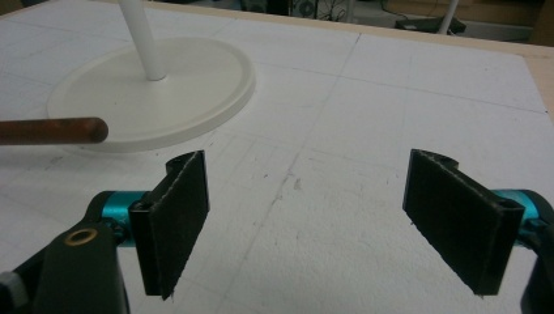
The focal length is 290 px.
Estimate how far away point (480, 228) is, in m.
0.069
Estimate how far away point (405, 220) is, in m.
0.183
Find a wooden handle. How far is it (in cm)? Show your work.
Pixel: (76, 130)
Edge pixels: (53, 120), (54, 143)
Size in the image = √((54 - 53)² + (143 - 120)²) = 23 px
Actual size ≈ 1.5 cm
Depth = focal length · actual size / size in the image = 290 · 1.5 / 23 = 18.9 cm
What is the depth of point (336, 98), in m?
0.286
